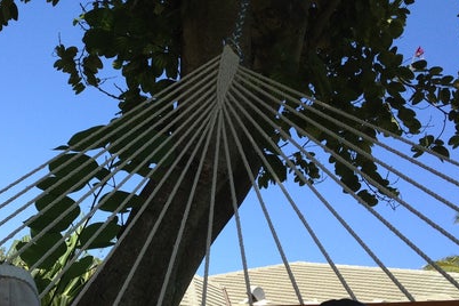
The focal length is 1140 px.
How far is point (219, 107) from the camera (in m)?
3.048
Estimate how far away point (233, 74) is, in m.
3.042
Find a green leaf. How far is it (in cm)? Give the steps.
Location: (77, 168)
Edge pixels: (48, 164), (107, 171)
Size in pixels = sqrt((107 - 48)^2 + (171 - 164)^2) = 59 px
Actual size ≈ 15.3 cm
Distance from the camera = focal length * actual size / size in pixels = 1140 * 15.3 / 59 = 295.6 cm
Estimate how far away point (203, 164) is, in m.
2.956
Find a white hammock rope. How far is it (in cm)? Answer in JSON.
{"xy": [401, 201], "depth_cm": 272.8}
